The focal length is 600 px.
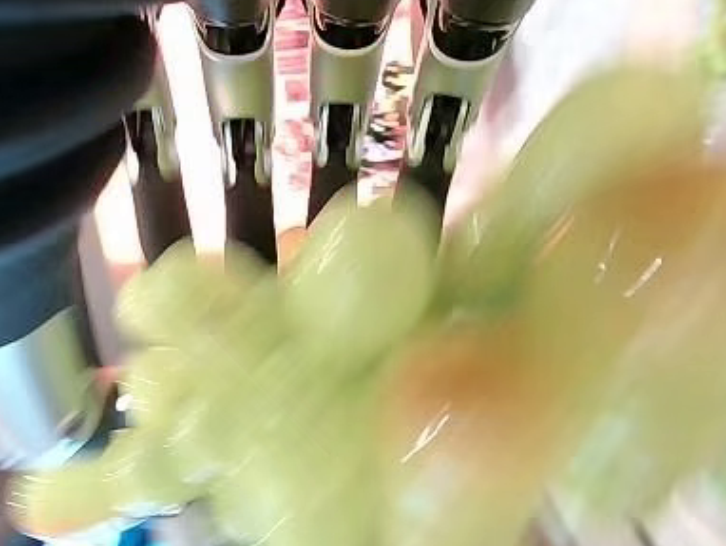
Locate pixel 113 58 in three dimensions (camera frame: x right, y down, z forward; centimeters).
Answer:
(-2.8, -2.4, 6.8)

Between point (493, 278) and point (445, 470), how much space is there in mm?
29

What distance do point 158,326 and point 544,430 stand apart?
64mm

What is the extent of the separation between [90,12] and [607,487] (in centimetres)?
8.9

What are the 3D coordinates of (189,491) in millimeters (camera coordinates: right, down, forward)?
(-33, 42, 109)

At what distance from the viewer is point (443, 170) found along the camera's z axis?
0.135m

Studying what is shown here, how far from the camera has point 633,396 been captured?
0.090 metres

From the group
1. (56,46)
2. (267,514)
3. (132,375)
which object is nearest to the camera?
(56,46)

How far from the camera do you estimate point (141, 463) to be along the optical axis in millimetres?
118

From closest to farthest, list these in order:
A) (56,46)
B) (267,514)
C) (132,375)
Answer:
(56,46), (267,514), (132,375)

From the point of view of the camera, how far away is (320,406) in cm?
8.9

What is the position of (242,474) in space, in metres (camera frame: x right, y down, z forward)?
(-0.018, 0.030, 0.087)

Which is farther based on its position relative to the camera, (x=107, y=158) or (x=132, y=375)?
(x=132, y=375)

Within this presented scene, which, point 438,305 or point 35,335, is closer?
point 438,305

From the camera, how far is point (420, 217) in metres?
0.091

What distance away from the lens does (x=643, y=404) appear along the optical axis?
0.090 meters

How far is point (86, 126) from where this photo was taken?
0.067m

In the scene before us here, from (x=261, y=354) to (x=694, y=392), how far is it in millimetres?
63

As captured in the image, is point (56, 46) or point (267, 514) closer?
point (56, 46)

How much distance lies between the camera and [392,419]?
3.58 inches

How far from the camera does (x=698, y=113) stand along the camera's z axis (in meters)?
0.109

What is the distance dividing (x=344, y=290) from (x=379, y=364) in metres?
0.015
